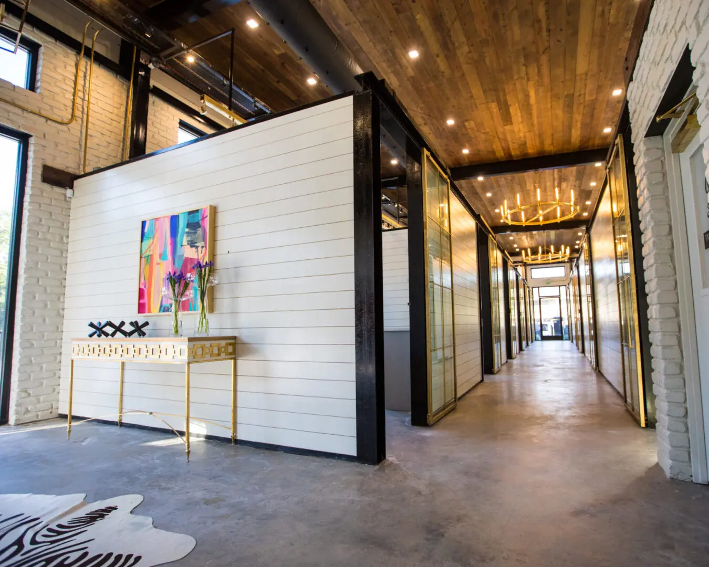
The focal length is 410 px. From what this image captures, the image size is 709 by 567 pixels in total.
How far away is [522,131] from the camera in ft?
21.6

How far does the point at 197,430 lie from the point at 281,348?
124 centimetres

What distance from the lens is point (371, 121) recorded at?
3.31 meters

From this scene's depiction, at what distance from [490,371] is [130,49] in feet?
28.1

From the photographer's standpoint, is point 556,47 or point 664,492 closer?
point 664,492

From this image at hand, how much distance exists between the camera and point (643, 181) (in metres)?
2.96

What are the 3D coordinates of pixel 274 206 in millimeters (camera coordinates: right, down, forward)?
(-721, -692, 3691)

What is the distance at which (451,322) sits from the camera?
5.57 m

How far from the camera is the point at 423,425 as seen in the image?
4.30 meters

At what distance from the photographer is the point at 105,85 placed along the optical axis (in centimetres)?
540

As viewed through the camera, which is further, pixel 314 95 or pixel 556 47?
pixel 314 95

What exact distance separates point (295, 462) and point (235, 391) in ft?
3.00

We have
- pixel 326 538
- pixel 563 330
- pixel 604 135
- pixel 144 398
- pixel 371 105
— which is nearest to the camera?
pixel 326 538

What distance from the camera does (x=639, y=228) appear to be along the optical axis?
3.93m

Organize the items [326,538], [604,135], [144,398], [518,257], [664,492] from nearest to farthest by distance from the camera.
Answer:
[326,538], [664,492], [144,398], [604,135], [518,257]

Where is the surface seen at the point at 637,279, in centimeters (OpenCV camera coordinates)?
(274, -4, 398)

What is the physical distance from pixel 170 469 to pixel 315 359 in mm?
1319

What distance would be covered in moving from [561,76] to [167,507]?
601 cm

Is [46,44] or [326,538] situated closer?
[326,538]

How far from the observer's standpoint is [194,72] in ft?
16.3

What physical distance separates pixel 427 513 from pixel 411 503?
14cm

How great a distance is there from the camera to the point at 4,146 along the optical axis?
457 cm

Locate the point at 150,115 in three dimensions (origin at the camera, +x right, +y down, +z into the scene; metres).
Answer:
(-2.96, -2.44, 5.95)
